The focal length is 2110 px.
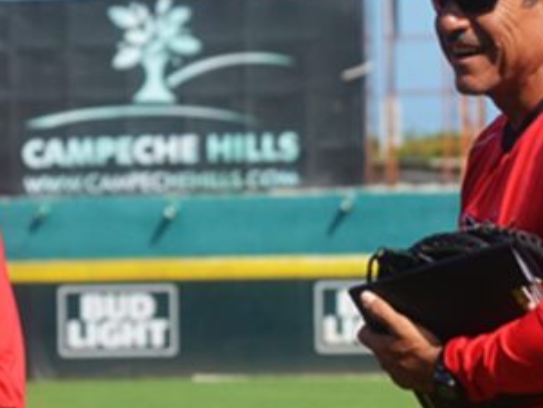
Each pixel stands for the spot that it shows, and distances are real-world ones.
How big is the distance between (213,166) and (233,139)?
0.46 metres

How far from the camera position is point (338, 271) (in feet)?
70.8

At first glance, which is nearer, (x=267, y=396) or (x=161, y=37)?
(x=267, y=396)

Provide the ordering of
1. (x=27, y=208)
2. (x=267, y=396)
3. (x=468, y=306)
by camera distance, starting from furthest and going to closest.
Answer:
(x=27, y=208), (x=267, y=396), (x=468, y=306)

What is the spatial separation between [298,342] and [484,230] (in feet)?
57.8

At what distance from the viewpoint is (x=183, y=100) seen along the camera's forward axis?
27226 millimetres

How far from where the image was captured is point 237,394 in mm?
19690

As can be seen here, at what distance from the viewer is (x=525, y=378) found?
395cm

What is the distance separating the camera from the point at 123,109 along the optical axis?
89.6 feet

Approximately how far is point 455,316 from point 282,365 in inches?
695

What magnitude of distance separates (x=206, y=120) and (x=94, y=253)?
3.43 m

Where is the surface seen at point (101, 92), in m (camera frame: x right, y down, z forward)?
(-2.19, -1.44, 27.31)

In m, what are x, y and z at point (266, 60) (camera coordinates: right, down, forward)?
(-0.07, -1.83, 26.97)

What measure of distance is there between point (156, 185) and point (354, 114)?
9.10 feet

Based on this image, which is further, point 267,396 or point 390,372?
point 267,396

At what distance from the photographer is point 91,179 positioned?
27.6m

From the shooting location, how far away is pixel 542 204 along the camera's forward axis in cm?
414

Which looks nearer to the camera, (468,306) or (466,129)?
(468,306)

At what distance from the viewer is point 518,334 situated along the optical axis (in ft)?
13.0

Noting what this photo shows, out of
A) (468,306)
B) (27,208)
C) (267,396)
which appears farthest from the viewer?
(27,208)

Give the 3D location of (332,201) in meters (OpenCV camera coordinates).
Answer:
(0.70, -0.03, 24.15)

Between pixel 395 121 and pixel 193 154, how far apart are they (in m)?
3.09

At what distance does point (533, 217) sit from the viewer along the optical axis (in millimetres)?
4166
